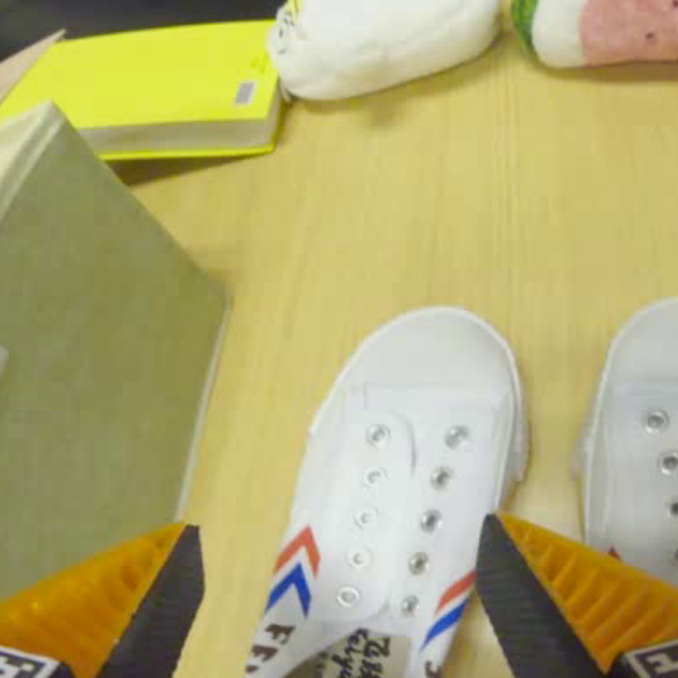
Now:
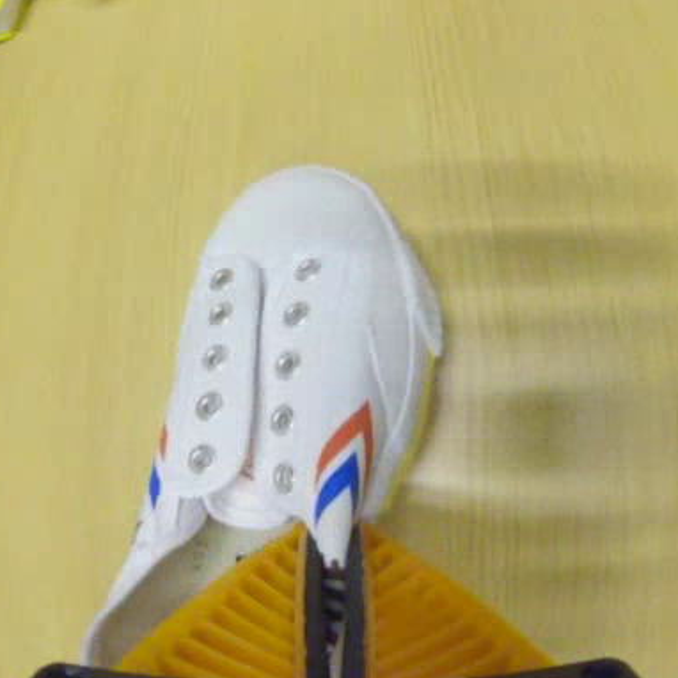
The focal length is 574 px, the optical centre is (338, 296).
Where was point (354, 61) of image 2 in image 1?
[673, 220]
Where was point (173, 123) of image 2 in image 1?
[495, 269]
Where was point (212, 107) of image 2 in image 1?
[536, 256]
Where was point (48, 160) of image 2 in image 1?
[346, 292]
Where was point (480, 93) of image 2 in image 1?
out of view
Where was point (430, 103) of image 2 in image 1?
out of view
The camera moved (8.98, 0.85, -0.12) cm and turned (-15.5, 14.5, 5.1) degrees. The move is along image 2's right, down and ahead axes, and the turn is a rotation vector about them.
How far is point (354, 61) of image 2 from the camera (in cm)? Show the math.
In image 1: (673, 220)
Lens distortion: too large to triangulate
Depth by eye ≈ 26.9 cm
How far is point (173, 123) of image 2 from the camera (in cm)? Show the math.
In image 1: (495, 269)
Lens distortion: too large to triangulate
Depth by eye ≈ 28.0 cm
